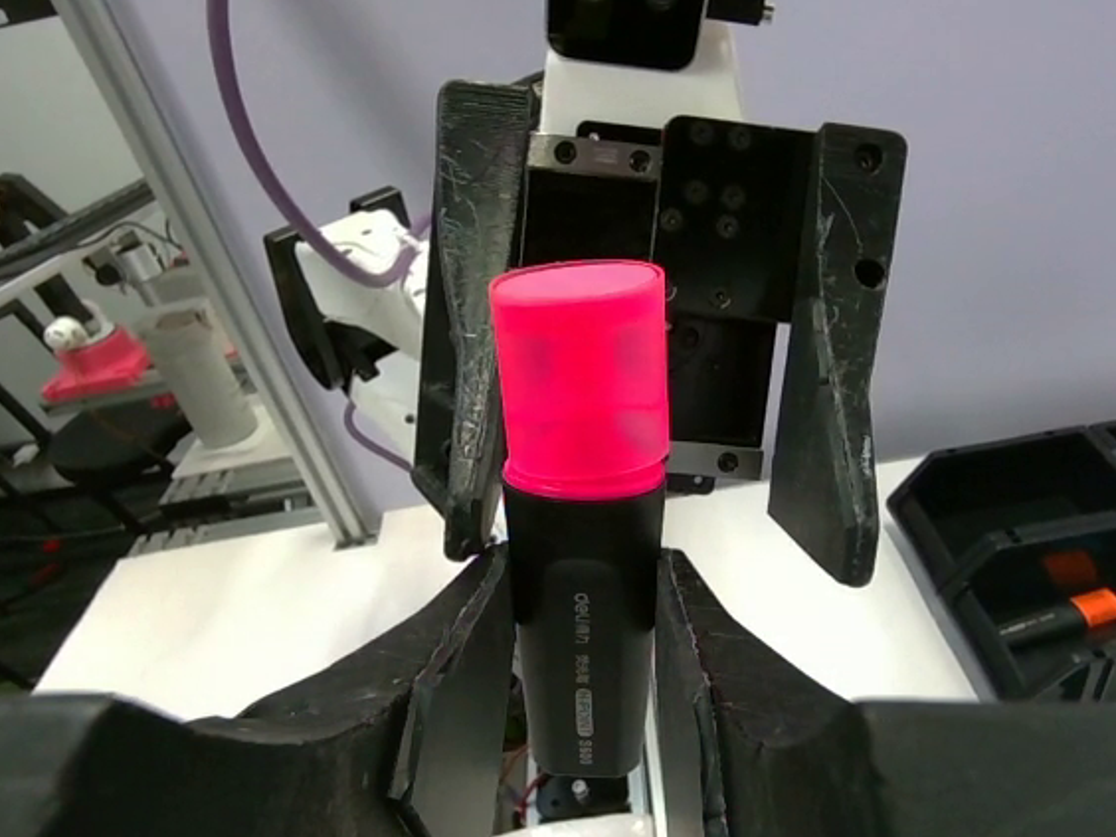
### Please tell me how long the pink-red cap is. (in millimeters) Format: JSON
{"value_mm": 37}

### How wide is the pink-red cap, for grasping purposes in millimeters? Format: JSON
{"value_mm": 26}

